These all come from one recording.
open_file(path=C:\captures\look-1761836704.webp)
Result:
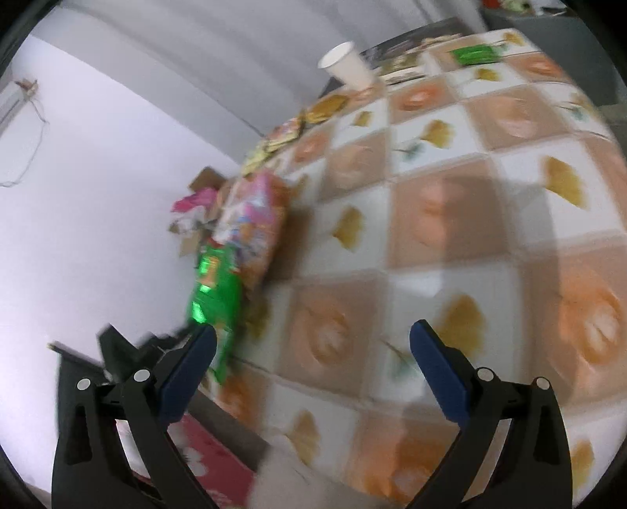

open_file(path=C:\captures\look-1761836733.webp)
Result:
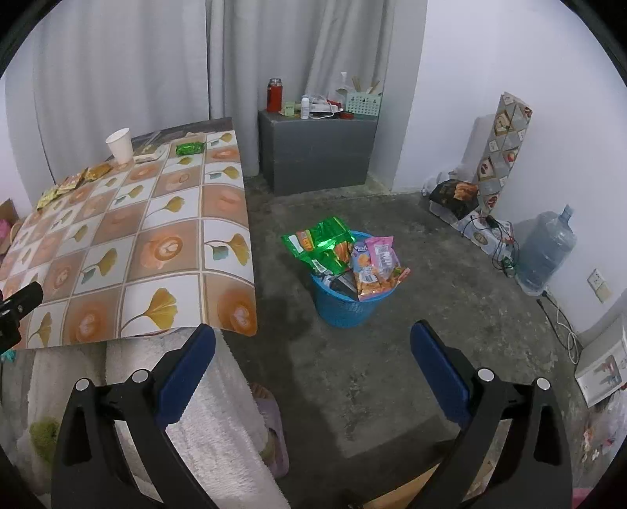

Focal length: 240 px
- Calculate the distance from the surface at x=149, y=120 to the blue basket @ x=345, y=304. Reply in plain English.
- The surface at x=149, y=120 and the blue basket @ x=345, y=304 are 1.281 m apart.
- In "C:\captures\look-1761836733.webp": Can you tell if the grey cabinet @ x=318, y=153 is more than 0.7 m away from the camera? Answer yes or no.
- Yes
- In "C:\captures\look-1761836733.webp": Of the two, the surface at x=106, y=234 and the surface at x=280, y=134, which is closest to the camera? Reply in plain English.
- Looking at the surface at x=106, y=234 and the surface at x=280, y=134, the camera sits closer to the surface at x=106, y=234.
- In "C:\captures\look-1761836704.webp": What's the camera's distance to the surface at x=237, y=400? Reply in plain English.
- From the lens, the surface at x=237, y=400 is about 0.223 m away.
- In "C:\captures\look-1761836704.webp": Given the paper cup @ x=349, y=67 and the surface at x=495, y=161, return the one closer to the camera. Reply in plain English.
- Of the paper cup @ x=349, y=67 and the surface at x=495, y=161, the camera is closer to the surface at x=495, y=161.
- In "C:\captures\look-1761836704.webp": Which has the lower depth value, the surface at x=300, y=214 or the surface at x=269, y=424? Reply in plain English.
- Between the surface at x=300, y=214 and the surface at x=269, y=424, the one that comes first in depth is the surface at x=269, y=424.
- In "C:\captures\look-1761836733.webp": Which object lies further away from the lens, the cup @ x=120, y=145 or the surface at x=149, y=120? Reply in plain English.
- Of the cup @ x=120, y=145 and the surface at x=149, y=120, the one farther from the camera is the surface at x=149, y=120.
